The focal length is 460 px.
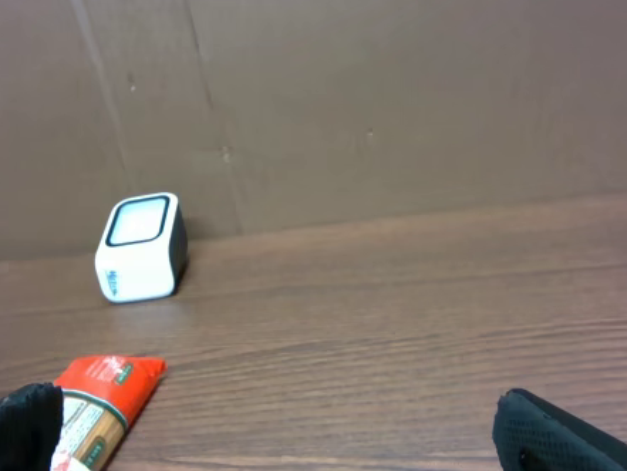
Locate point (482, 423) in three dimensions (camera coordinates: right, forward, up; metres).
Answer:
(0.111, 0.311, -0.124)

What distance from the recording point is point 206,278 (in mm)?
551

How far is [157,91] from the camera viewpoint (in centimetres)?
58.6

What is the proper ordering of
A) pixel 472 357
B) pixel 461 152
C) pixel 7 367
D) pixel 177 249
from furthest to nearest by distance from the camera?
pixel 461 152, pixel 177 249, pixel 7 367, pixel 472 357

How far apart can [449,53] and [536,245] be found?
23.6cm

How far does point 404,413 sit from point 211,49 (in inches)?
18.24

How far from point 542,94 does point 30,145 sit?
0.68 metres

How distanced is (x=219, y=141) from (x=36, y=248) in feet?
1.21

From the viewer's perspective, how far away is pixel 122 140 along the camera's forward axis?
0.62 meters

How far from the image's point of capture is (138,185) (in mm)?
645

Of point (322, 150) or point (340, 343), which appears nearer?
point (340, 343)

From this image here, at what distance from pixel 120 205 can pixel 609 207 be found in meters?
0.59

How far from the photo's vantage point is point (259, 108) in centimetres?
58.5

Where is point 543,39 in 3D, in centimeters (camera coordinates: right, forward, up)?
(25.3, 53.0, 21.7)

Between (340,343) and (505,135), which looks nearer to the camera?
(340,343)

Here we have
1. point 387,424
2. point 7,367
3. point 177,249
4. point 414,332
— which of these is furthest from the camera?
point 177,249

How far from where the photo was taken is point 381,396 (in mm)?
344

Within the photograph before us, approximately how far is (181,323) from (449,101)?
40.3 cm

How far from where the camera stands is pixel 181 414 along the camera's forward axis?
1.155ft

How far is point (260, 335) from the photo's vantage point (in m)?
0.43

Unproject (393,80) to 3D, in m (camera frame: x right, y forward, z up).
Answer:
(0.094, 0.560, 0.185)

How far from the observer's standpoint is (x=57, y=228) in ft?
2.26
